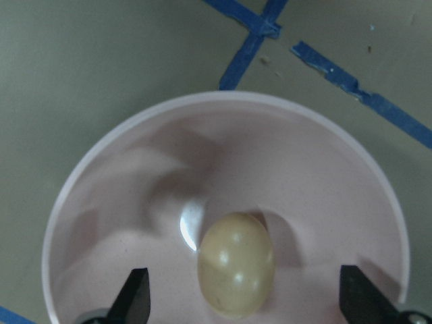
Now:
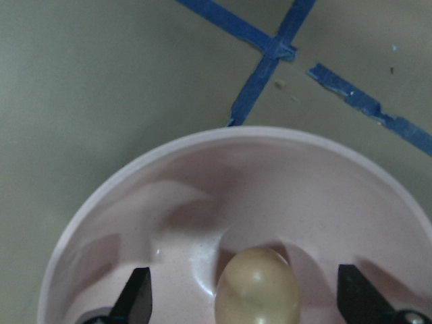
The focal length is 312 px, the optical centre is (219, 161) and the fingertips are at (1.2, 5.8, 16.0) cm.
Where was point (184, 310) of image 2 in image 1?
[174, 268]
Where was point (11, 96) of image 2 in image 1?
[13, 66]
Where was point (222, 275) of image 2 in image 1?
[204, 240]
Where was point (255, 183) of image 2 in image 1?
[239, 152]
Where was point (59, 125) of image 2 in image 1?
[58, 95]
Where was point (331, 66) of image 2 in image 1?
[313, 44]
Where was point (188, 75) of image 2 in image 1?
[179, 50]
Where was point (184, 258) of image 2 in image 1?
[173, 222]
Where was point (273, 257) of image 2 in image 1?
[251, 224]
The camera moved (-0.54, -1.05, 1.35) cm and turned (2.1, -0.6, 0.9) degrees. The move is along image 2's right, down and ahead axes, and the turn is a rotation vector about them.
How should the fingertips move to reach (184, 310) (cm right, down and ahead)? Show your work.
In image 1: (174, 268)
Lens distortion: small
With the camera's turn undone = (174, 268) rotated by (-2.1, 0.6, -0.9) degrees = (179, 281)
Parallax in y = 281 - 310 = -29 px
Pixels from centre = 281 - 161 = 120 px
Depth = (focal length * move down - pixels from centre * move ahead) / parallax = (312 * (-1.05) - 120 * 1.35) / (-29) = (-327.6 - 162) / (-29) = -489.6 / (-29) = 16.9 cm
Right of the camera = (x - centre x) * depth / focal length = (184 - 219) * 16.9 / 312 = -1.9 cm
Down from the camera = (y - centre y) * depth / focal length = (310 - 161) * 16.9 / 312 = 8.1 cm
Offset = (right, down, depth) - fingertips = (-1.9, 8.1, 16.9) - (1.2, 5.8, 16.0) = (-3.1, 2.3, 0.9) cm
Would closing now pinch that exact spot? no
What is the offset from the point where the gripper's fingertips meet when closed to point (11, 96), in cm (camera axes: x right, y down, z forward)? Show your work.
In image 1: (13, 66)
Lens distortion: small
With the camera's turn undone = (13, 66) rotated by (-2.1, 0.6, -0.9) degrees = (18, 82)
Parallax in y = 82 - 96 = -14 px
Pixels from centre = 82 - 161 = -79 px
Depth = (focal length * move down - pixels from centre * move ahead) / parallax = (312 * (-1.05) - (-79) * 1.35) / (-14) = (-327.6 - (-106.65)) / (-14) = -220.95 / (-14) = 15.8 cm
Right of the camera = (x - centre x) * depth / focal length = (11 - 219) * 15.8 / 312 = -10.5 cm
Down from the camera = (y - centre y) * depth / focal length = (96 - 161) * 15.8 / 312 = -3.3 cm
Offset = (right, down, depth) - fingertips = (-10.5, -3.3, 15.8) - (1.2, 5.8, 16.0) = (-11.7, -9.1, -0.2) cm
Would closing now pinch that exact spot? no
